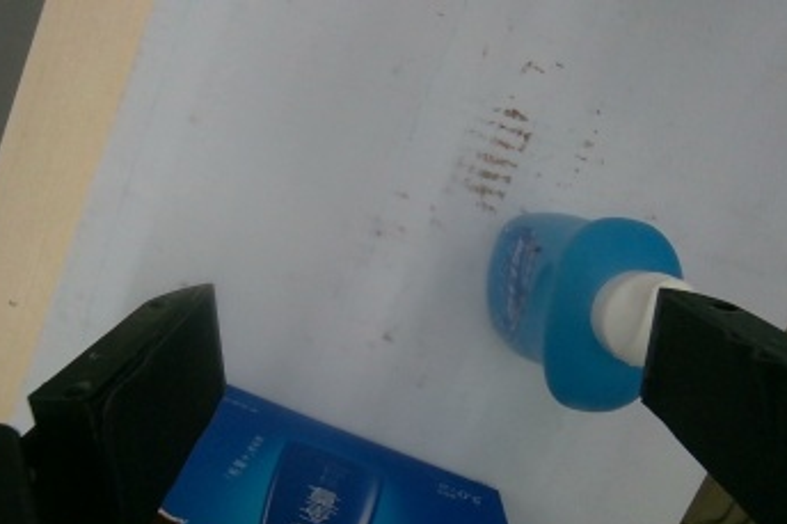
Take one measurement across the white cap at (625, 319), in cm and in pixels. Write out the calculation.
Actual size ≈ 3.0 cm
Edge pixels: (608, 349), (654, 273)
Apparent size = √((654 − 608)² + (349 − 273)²) = 89 px
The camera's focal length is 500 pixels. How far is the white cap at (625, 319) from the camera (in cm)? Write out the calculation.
Depth = focal length × actual size / apparent size = 500 × 3.0 / 89 = 16.9 cm
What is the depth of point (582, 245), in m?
0.20
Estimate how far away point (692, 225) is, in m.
0.35
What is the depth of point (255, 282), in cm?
36.6
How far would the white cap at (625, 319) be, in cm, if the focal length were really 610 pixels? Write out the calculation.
Depth = focal length × actual size / apparent size = 610 × 3.0 / 89 = 20.6 cm
